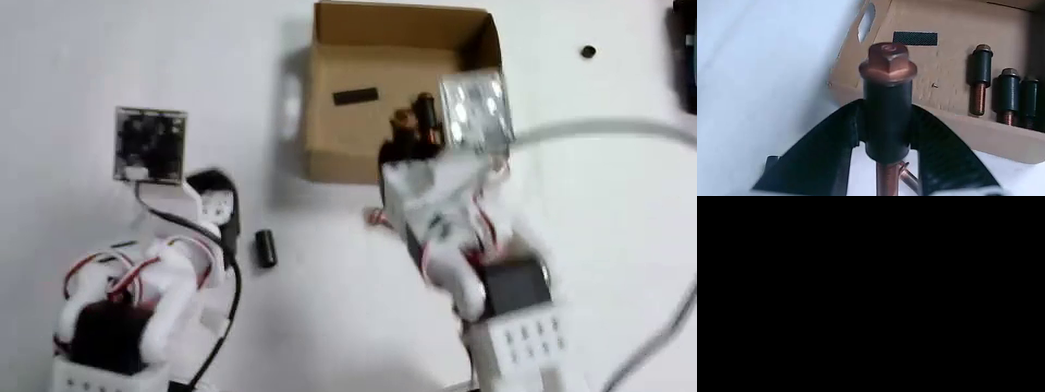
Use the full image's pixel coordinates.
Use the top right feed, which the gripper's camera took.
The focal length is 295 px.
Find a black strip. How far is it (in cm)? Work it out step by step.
Location: (915, 39)
Edge pixels: (893, 38), (937, 38)
Span in pixels = 937 - 893 = 44 px
Real span ~ 5.2 cm
Depth = focal length * real span / span in pixels = 295 * 5.2 / 44 = 34.9 cm
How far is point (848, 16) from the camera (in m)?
0.371
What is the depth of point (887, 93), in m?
0.119
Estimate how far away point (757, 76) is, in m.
0.332
